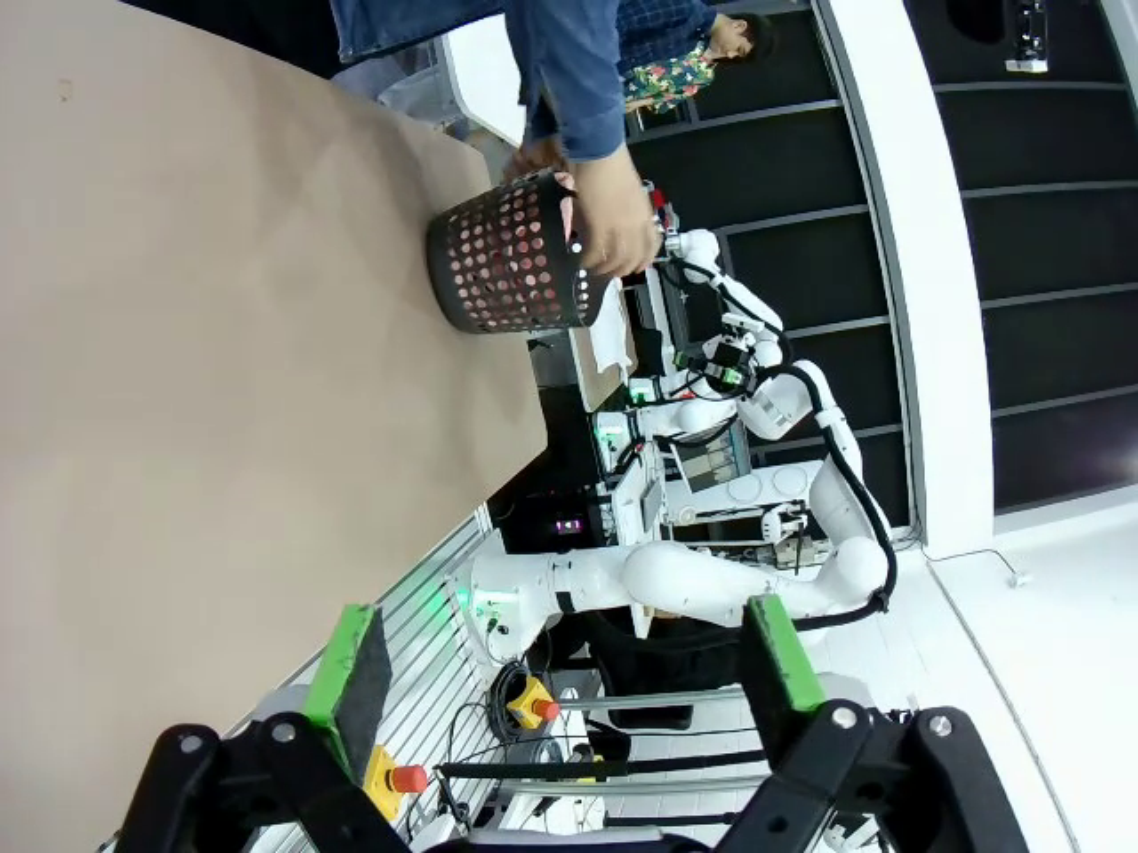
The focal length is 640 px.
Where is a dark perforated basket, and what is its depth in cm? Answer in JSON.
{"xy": [507, 274], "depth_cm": 82.7}
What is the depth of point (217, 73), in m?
0.474
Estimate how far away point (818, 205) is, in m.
3.850
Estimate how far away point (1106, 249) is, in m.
3.250
